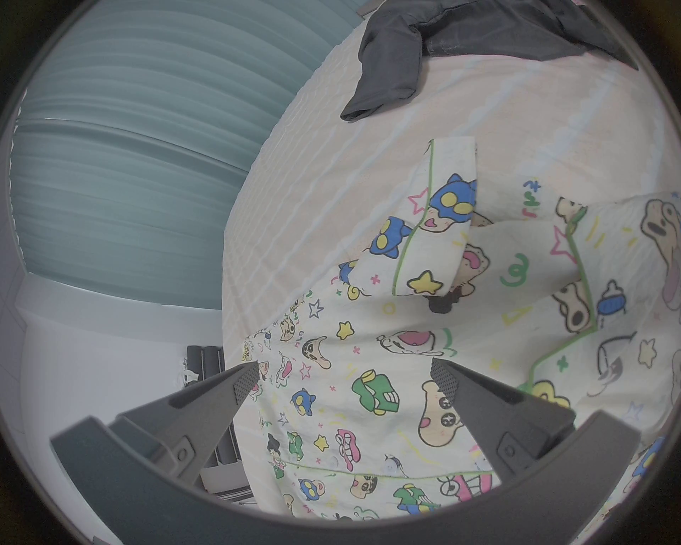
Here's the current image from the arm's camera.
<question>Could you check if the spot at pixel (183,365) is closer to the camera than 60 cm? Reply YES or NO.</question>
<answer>NO</answer>
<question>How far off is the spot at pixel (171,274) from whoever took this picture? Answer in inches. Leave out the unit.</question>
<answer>52.8</answer>
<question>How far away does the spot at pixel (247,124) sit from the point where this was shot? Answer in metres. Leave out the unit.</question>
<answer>0.840</answer>
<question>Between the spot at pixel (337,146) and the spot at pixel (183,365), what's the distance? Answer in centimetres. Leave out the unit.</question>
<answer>226.0</answer>
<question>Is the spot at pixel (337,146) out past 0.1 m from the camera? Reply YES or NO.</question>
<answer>YES</answer>
